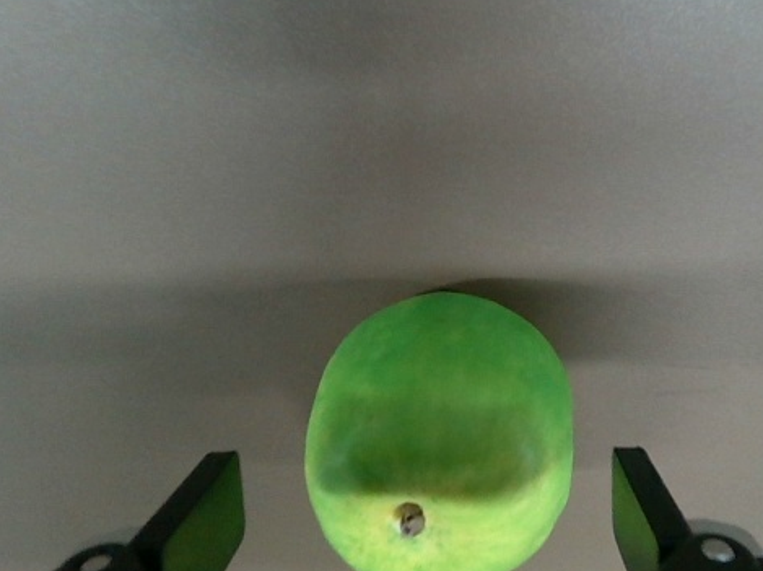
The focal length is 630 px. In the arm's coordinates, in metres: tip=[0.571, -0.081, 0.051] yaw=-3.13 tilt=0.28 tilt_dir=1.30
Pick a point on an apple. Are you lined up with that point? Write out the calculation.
Apple: at (441, 438)
Spot straight below the gripper: (427, 461)
Gap right in the picture ≈ 0.004 m
Gap up in the picture ≈ 0.012 m
Picture right, in the arm's axes = (cos(yaw), sin(yaw)) = (cos(-3.13), sin(-3.13)) = (-1.000, -0.012)
Picture up, in the arm's axes = (-sin(yaw), cos(yaw)) = (0.012, -1.000)
Move = gap right × picture right + gap up × picture up = 0.004 × (-1.000, -0.012) + 0.012 × (0.012, -1.000) = (-0.004, -0.012) m
Goal = tip + move = (0.571, -0.081) + (-0.004, -0.012) = (0.567, -0.093) m
Length of the move = √((-0.004)² + (-0.012)²) = 0.013 m
Lined up (within 0.02 m)? 0.013 < 0.02, so yes
